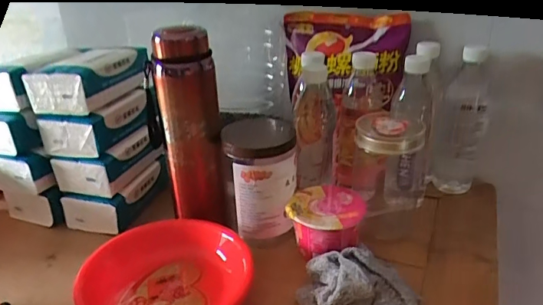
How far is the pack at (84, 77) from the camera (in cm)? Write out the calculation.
Endpoints: (29, 102), (147, 58)
Physical span ≈ 17.4 cm
Apparent span = √((147 - 29)² + (102 - 58)²) = 126 px
Focal length ≈ 460 px
Distance = focal length × physical span / apparent span = 460 × 17.4 / 126 = 63.5 cm
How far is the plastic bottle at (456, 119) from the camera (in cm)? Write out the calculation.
Endpoints: (479, 44), (449, 194)
Physical span ≈ 22.3 cm
Apparent span = √((479 - 449)² + (194 - 44)²) = 153 px
Distance = focal length × physical span / apparent span = 460 × 22.3 / 153 = 67.0 cm
